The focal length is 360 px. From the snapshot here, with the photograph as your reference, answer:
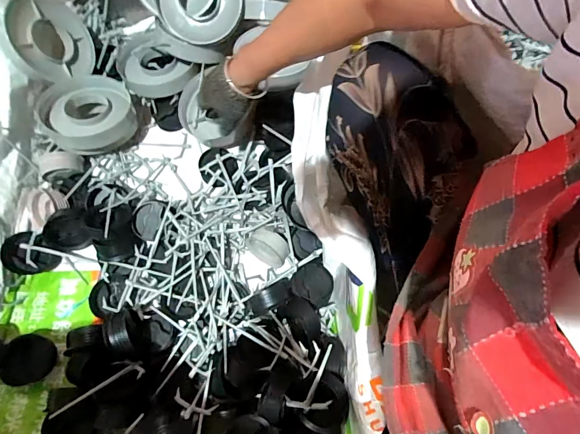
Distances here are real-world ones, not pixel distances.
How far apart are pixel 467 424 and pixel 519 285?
0.100 meters

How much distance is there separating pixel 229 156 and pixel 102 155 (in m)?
0.254

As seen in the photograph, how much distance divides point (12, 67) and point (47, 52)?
66 millimetres

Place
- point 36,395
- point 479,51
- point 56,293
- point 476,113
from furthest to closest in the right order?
point 56,293
point 36,395
point 476,113
point 479,51

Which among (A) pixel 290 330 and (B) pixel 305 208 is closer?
(B) pixel 305 208

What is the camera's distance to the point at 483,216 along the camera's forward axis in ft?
0.820

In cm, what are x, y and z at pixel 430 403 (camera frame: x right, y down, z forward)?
(12.0, 16.0, 30.3)

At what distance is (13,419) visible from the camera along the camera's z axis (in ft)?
1.763

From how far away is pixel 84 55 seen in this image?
727mm

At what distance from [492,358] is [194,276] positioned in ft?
1.593

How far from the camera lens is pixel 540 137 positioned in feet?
0.752

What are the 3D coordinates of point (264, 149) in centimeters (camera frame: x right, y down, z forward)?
(-5.1, -13.4, 70.3)

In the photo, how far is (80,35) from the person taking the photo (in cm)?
71.9

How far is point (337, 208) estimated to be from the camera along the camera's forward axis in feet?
1.638

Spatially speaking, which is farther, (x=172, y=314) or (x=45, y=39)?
(x=45, y=39)

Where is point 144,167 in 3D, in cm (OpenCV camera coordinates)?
(-29.1, -9.9, 71.1)

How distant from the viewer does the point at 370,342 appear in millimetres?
446

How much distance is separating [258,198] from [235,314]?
207 mm

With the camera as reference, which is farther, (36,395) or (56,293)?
(56,293)

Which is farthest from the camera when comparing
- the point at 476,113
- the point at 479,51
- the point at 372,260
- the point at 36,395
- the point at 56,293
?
the point at 56,293

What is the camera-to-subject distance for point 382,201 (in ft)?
1.273

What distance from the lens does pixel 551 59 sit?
0.209m

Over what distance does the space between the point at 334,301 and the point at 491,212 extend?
38.8 centimetres
